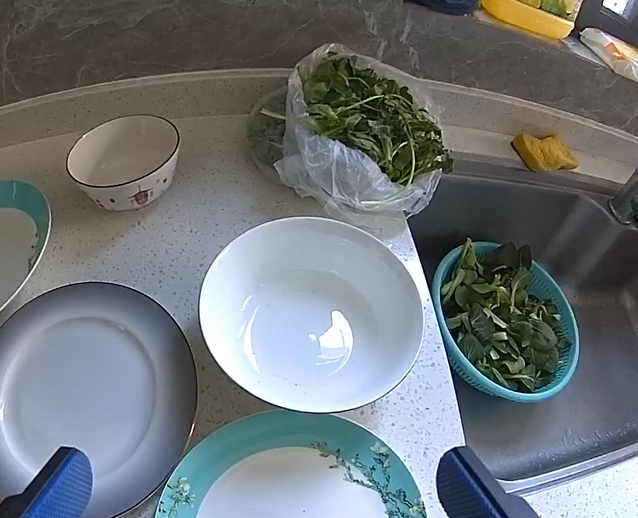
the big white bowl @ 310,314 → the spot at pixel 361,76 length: 13.5 in
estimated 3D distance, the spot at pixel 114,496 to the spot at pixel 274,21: 23.3 in
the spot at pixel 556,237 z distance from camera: 32.1 in
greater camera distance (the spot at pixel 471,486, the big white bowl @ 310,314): The big white bowl @ 310,314
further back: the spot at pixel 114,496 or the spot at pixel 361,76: The spot at pixel 361,76
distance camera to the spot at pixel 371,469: 12.4 in
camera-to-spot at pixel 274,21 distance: 20.6 in
